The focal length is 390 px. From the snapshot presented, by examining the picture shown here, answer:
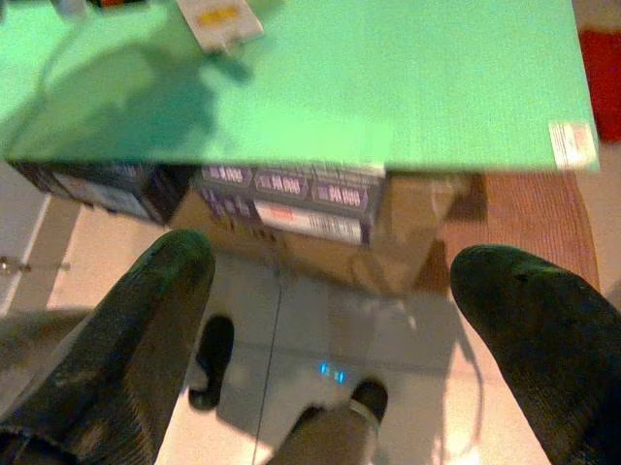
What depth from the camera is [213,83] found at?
0.963ft

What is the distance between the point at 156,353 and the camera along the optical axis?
2.65 inches

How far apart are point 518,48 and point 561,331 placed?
265 mm

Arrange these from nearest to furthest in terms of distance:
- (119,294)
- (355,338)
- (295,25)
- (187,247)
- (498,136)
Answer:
(119,294) < (187,247) < (498,136) < (295,25) < (355,338)

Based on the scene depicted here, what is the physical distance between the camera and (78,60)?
0.32 metres

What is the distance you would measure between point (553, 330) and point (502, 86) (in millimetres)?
237

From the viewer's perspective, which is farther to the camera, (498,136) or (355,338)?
(355,338)

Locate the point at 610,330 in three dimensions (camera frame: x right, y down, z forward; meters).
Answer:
(0.047, 0.015, 0.061)

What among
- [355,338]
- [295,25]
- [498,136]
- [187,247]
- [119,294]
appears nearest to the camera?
[119,294]

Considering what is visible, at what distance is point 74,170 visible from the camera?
0.29 m

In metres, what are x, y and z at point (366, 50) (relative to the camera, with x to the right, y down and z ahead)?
(0.042, -0.131, 0.285)

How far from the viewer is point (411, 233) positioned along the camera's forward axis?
0.39 metres

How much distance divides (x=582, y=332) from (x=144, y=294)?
0.240ft

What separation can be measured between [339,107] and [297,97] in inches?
1.24

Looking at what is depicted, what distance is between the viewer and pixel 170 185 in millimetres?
293

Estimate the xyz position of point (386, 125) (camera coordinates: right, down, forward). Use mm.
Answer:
(52, -70, 260)

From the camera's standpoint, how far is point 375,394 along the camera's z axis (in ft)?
2.17

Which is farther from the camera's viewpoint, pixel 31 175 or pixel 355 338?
pixel 355 338

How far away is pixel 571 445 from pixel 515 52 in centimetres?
27.2

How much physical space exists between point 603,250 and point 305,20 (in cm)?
68.3

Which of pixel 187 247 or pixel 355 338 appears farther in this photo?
pixel 355 338

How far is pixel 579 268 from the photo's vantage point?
0.69 m

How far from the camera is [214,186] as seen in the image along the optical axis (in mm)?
274
